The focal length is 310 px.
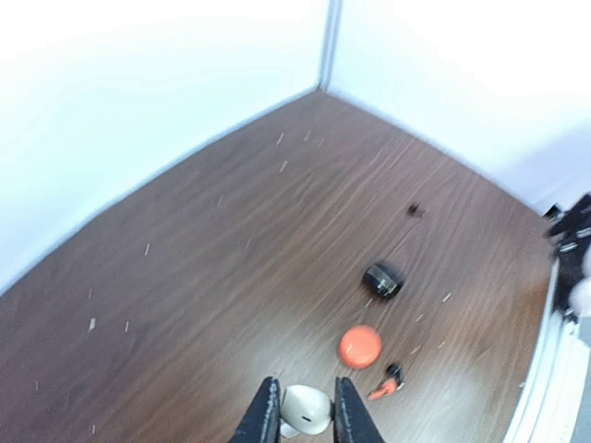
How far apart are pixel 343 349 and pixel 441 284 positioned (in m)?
0.194

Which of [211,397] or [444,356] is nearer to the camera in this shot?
[211,397]

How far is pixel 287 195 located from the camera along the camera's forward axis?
52.2 centimetres

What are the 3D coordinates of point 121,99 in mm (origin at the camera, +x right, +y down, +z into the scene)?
(-292, -212, 411)

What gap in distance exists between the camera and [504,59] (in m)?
0.489

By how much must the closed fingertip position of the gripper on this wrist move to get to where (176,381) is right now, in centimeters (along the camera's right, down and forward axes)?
(-15.1, 12.6, 22.7)

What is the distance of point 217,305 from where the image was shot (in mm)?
389

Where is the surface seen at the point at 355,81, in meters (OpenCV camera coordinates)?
(0.144, -0.406, 0.773)

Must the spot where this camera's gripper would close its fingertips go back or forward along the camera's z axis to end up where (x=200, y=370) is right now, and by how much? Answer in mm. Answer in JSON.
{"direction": "forward", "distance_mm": 240}

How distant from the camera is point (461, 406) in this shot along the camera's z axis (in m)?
0.324

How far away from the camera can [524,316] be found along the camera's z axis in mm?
411

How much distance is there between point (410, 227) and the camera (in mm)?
502

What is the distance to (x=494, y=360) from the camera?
36.3 cm

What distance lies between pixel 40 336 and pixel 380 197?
598 millimetres

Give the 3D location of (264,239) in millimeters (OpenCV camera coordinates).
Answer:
(-57, 13, 460)

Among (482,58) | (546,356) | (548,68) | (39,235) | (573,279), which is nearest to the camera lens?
(573,279)

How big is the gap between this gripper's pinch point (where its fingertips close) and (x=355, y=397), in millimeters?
21

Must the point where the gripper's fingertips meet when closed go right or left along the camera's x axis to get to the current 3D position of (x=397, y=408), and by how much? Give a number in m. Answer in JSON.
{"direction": "right", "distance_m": 0.113}

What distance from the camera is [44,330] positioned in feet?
1.064

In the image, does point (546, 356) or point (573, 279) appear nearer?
point (573, 279)

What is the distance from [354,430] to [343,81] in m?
0.878

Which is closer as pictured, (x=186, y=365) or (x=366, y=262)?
(x=186, y=365)

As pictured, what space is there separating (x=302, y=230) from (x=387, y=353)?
0.726ft

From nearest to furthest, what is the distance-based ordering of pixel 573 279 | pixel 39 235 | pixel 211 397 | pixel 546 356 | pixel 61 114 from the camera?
pixel 573 279
pixel 211 397
pixel 61 114
pixel 546 356
pixel 39 235

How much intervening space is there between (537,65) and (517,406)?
2.045 feet

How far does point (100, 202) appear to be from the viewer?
18.63 inches

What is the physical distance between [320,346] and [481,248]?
336mm
